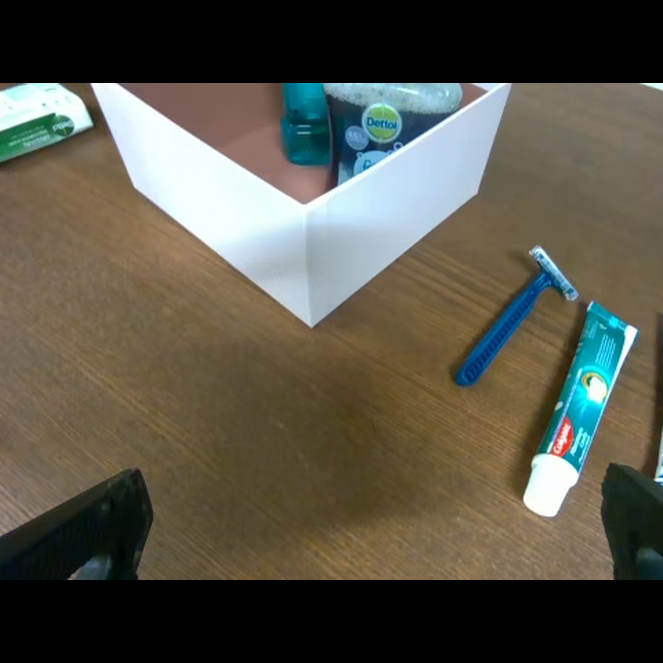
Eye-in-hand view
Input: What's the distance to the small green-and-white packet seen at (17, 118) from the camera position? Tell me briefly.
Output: 36.4 centimetres, roughly.
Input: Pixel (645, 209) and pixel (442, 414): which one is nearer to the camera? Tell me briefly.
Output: It's pixel (442, 414).
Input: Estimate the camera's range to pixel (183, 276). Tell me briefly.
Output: Roughly 30.5 centimetres.
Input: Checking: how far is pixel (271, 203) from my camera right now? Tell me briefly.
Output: It's 22.0 centimetres away.
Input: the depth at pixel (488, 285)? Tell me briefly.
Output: The depth is 30.1 centimetres.
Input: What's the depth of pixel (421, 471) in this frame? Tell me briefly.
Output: About 22.7 centimetres from the camera.
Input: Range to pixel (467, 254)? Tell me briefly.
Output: That's 31.8 centimetres.
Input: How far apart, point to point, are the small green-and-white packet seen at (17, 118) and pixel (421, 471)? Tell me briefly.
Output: About 39.8 centimetres, straight-line.
